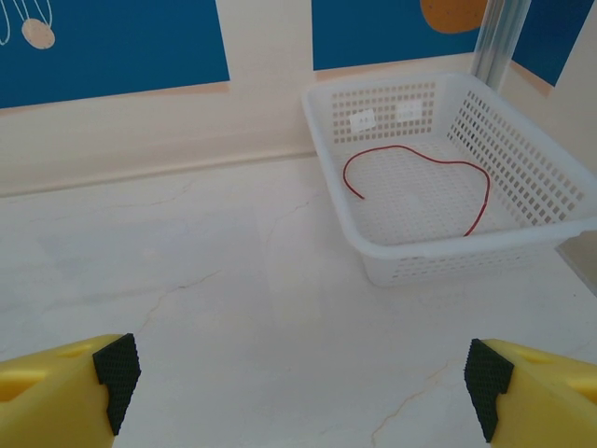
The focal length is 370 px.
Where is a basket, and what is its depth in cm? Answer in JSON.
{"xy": [422, 204], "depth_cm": 49.6}
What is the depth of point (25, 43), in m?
0.464
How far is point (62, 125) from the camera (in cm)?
54.3
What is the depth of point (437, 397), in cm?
32.5
